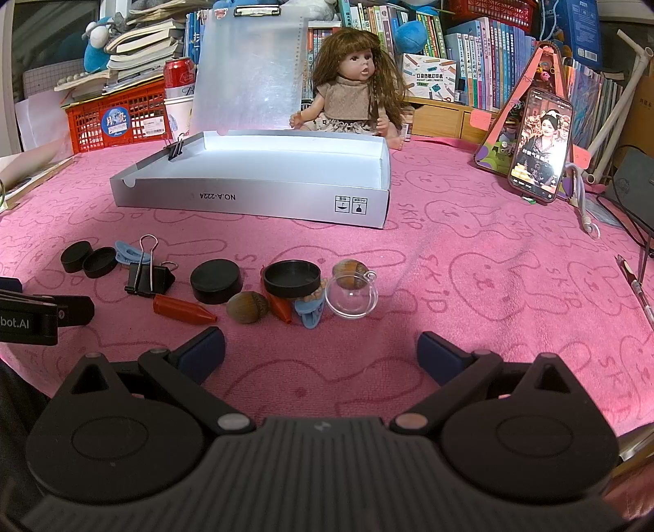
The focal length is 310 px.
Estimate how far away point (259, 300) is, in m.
0.168
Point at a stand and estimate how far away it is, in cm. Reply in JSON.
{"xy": [507, 129], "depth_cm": 39.1}
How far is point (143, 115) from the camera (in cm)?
56.4
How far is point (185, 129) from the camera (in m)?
0.540
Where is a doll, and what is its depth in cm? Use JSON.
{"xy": [352, 86], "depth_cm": 48.8}
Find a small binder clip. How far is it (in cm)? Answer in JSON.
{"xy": [176, 149], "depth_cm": 38.6}
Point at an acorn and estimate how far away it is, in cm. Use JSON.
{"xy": [247, 307], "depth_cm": 16.4}
